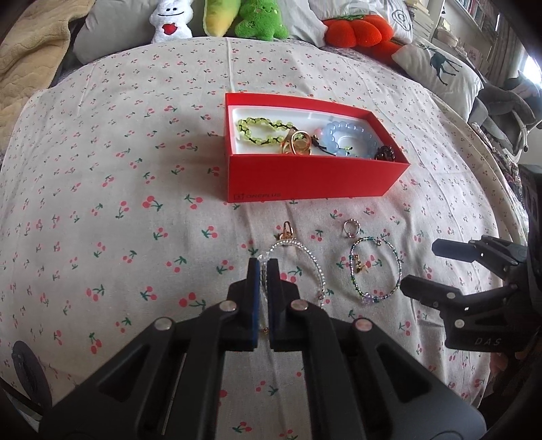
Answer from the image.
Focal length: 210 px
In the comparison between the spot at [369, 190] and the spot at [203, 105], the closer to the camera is the spot at [369, 190].
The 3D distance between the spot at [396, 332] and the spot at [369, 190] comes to 14.3 centimetres.
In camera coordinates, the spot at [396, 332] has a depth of 12.6 centimetres.
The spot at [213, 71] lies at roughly 29.4 centimetres from the camera.
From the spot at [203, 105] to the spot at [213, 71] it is 11.6 centimetres.
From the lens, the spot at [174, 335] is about 6.2 centimetres away.
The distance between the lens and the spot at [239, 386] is 10.0 centimetres.
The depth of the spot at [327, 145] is 18.3 centimetres.
